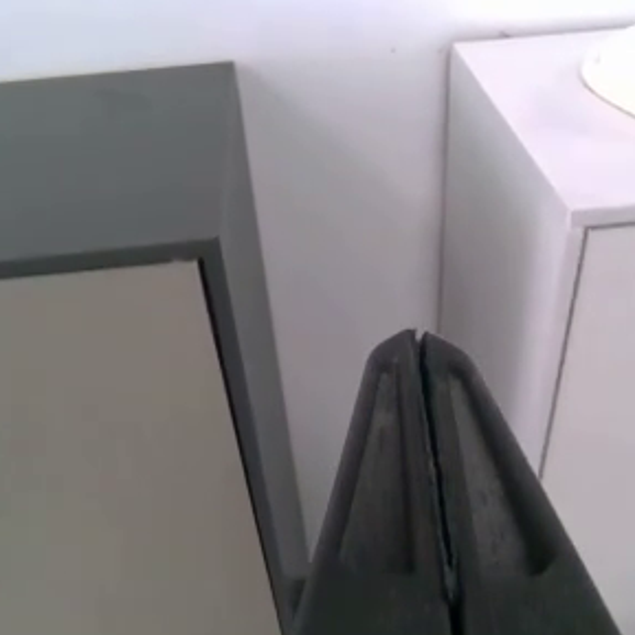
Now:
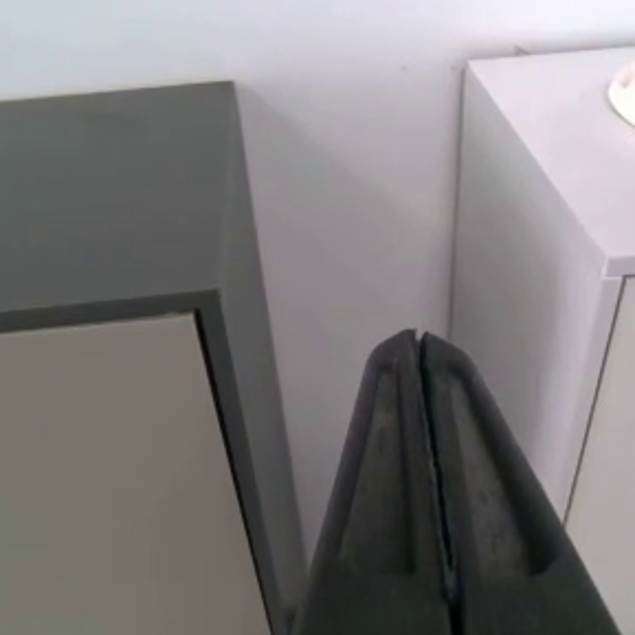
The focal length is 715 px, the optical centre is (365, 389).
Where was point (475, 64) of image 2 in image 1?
[461, 46]
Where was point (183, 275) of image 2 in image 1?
[186, 225]
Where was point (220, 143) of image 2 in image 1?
[221, 117]
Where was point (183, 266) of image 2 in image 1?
[188, 220]
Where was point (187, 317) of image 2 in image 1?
[191, 265]
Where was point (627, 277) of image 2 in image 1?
[589, 229]
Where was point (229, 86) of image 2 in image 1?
[230, 66]
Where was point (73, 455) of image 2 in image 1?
[87, 398]
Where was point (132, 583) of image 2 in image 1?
[140, 526]
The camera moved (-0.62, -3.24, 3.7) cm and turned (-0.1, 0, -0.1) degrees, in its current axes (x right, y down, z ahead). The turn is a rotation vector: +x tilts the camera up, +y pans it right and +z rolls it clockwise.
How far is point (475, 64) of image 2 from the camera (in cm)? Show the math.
Match in image 1: (461, 46)
Lens distortion: small
Without the rotation = (461, 46) rotated by (0.1, 0, 0.1) degrees = (462, 45)
Shift in y = 45 − 64 = -19 px
Pixels from centre = 45 − 389 = -344 px
Depth = (focal length × move down − pixels from centre × move ahead) / shift = (715 × (-3.24) − (-344) × 3.7) / (-19) = (-2316.6 − (-1272.8)) / (-19) = -1043.8 / (-19) = 54.9 cm
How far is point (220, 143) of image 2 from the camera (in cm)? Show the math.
Match in image 1: (221, 117)
Lens distortion: small
Without the rotation = (221, 117) rotated by (0.1, 0, 0.1) degrees = (221, 115)
Shift in y = 115 − 143 = -28 px
Pixels from centre = 115 − 389 = -274 px
Depth = (focal length × move down − pixels from centre × move ahead) / shift = (715 × (-3.24) − (-274) × 3.7) / (-28) = (-2316.6 − (-1013.8)) / (-28) = -1302.8 / (-28) = 46.5 cm
